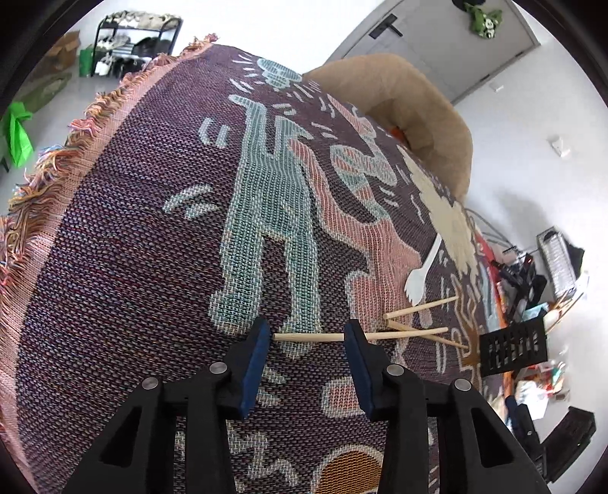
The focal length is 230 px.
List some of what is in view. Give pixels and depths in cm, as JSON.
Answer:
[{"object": "patterned blanket", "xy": [133, 247], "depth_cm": 9.6}, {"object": "wooden chopstick", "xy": [377, 336], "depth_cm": 16.2}]

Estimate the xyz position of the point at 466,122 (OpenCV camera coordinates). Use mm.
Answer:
(1041, -920, 1041)

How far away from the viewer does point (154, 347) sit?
0.287 ft

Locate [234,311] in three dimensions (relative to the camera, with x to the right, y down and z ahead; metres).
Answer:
(-0.037, 0.024, 0.117)

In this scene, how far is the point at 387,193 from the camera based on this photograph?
0.261 m

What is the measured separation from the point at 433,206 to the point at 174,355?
403 millimetres

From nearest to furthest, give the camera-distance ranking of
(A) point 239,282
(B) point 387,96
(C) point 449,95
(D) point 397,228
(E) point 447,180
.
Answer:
(A) point 239,282 < (D) point 397,228 < (B) point 387,96 < (E) point 447,180 < (C) point 449,95

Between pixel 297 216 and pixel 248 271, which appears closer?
pixel 248 271

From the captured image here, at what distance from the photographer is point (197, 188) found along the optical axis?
128 millimetres

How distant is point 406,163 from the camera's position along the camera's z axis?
13.83 inches

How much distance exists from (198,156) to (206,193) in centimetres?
3.2

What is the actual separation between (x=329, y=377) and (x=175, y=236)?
0.395 ft

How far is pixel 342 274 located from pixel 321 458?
0.421 ft

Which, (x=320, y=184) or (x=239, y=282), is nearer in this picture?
(x=239, y=282)

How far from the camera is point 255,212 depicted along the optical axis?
14.6 cm

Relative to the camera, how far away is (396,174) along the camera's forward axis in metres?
0.304

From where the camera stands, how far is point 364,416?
132 millimetres

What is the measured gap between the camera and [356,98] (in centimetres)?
47.3
